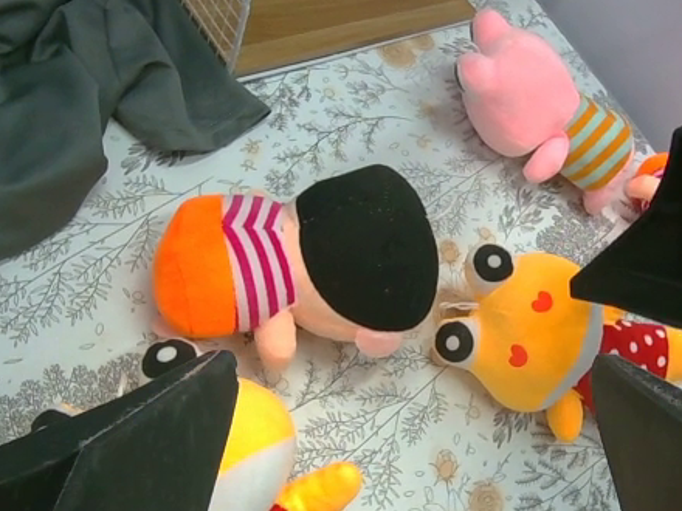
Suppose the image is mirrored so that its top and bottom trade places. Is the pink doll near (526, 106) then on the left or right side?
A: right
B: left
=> A
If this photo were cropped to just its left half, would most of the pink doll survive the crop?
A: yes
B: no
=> B
